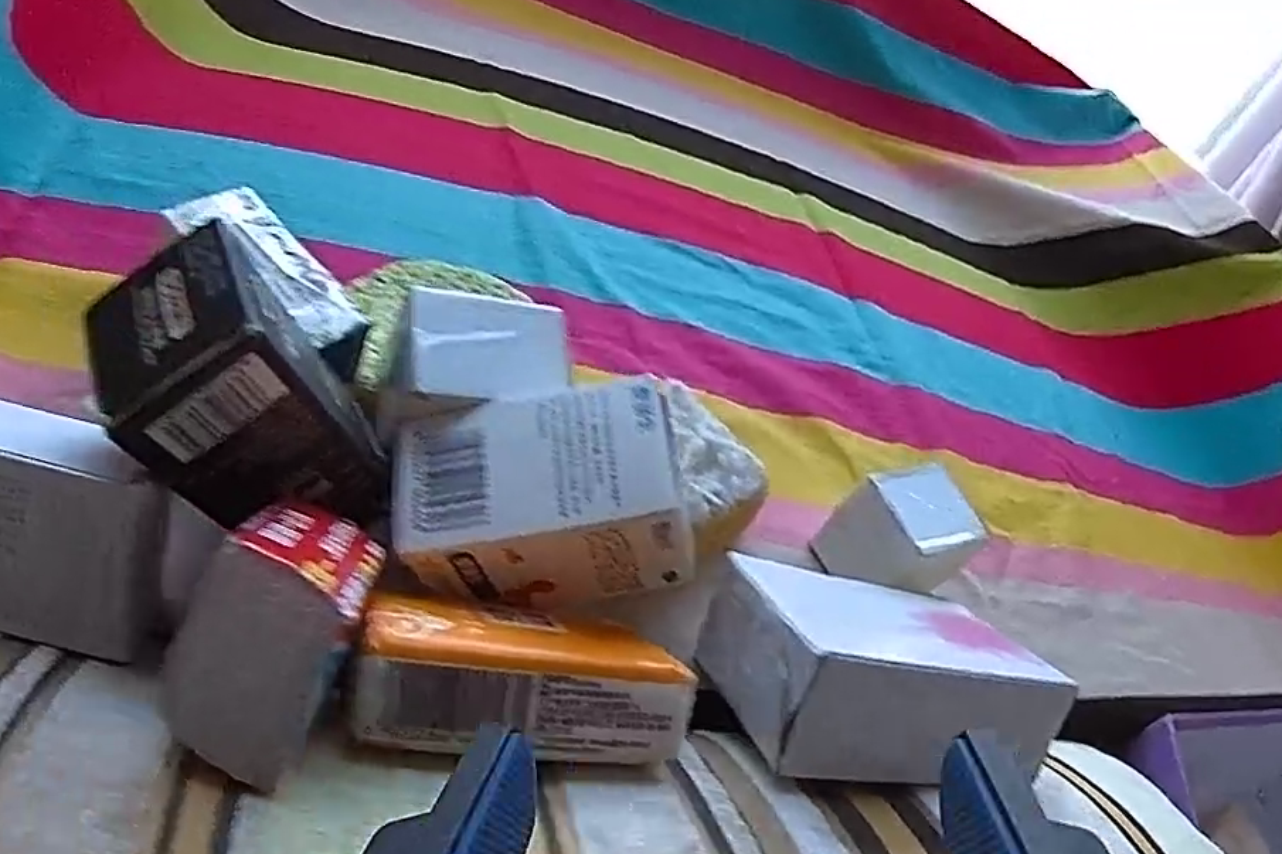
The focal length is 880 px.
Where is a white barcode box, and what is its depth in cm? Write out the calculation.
Pixel: (539, 502)
Edge pixels: (394, 527), (679, 478)
Apparent size = sqrt((679 - 394)^2 + (527 - 478)^2) = 289 px
Physical size: about 6.8 cm
Depth = focal length * physical size / apparent size = 880 * 6.8 / 289 = 20.7 cm
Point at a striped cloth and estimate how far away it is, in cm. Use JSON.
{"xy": [437, 10], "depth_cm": 46.1}
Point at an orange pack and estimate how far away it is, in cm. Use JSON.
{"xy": [437, 669], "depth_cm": 16.7}
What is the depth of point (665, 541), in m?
0.208
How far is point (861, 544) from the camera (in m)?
0.291
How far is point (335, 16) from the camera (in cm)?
40.3
